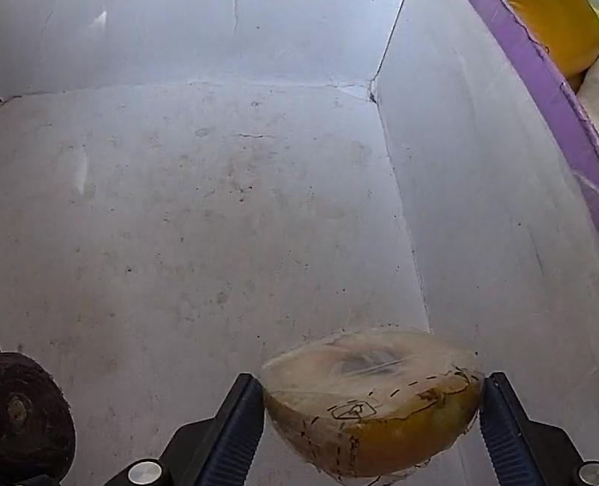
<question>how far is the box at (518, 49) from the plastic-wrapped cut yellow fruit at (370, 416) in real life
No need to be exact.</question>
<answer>0.14 m</answer>
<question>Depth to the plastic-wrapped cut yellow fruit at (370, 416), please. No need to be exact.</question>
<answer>0.10 m</answer>
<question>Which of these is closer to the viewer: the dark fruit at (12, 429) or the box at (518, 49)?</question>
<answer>the dark fruit</answer>
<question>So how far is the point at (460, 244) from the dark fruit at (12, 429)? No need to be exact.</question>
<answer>0.18 m</answer>
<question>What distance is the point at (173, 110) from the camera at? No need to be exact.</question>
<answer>0.25 m</answer>
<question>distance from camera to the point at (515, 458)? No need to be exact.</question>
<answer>0.08 m</answer>
